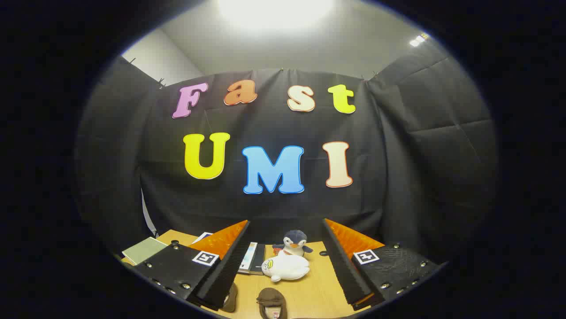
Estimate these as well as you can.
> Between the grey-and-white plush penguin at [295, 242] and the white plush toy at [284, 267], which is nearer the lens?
white plush toy
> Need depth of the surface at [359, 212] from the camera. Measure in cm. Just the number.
84.4
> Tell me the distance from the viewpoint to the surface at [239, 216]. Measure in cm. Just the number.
80.2
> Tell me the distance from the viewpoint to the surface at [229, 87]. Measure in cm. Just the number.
84.8
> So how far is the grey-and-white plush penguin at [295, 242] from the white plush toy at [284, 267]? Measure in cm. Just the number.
13.0
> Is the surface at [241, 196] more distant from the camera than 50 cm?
Yes.
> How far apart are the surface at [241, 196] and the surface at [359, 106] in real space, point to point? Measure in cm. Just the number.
107.8
